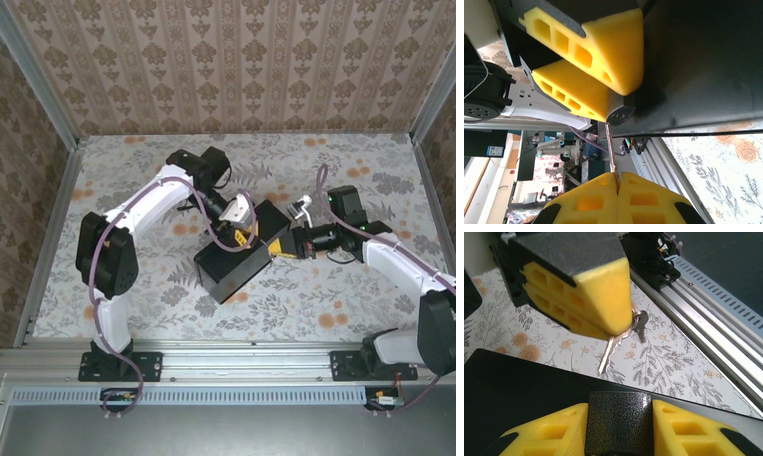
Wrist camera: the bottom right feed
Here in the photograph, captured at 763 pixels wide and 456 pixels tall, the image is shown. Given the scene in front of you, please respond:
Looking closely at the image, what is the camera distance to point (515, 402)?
10.6 centimetres

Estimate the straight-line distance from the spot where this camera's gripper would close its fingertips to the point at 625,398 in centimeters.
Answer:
1.2

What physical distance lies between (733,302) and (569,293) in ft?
1.225

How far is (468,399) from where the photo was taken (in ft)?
0.349

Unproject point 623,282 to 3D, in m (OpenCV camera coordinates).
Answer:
(0.004, -0.033, 0.097)

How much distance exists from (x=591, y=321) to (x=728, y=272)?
42.6 centimetres

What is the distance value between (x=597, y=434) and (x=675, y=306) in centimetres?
33.0

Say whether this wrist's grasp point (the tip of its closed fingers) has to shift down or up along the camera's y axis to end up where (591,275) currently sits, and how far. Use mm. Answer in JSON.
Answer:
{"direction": "up", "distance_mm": 67}

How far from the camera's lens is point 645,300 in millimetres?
370

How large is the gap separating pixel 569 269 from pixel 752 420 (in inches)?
4.81

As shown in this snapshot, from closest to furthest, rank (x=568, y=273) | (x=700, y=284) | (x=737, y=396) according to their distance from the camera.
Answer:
(x=568, y=273) → (x=737, y=396) → (x=700, y=284)

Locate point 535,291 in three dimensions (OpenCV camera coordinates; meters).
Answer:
(-0.047, -0.031, 0.107)

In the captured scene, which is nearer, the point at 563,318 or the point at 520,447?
the point at 520,447

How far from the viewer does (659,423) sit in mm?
68

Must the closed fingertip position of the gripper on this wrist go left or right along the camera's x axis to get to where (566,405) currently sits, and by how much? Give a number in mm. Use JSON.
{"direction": "left", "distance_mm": 30}

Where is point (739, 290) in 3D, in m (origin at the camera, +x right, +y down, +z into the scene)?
(0.256, -0.111, 0.372)

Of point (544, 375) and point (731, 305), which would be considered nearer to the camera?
point (544, 375)

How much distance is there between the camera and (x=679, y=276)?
390mm

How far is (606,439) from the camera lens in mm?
78

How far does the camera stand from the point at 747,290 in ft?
1.216

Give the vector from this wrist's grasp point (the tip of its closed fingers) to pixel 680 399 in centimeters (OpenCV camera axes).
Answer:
(3.5, -0.3, 0.9)

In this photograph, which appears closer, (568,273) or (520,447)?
(520,447)

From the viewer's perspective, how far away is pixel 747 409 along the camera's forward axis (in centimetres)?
26.1

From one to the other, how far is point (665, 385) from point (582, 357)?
143 millimetres

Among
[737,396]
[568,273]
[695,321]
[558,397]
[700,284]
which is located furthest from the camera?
[700,284]

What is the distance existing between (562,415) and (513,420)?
4.5 cm

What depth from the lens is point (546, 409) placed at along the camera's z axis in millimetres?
104
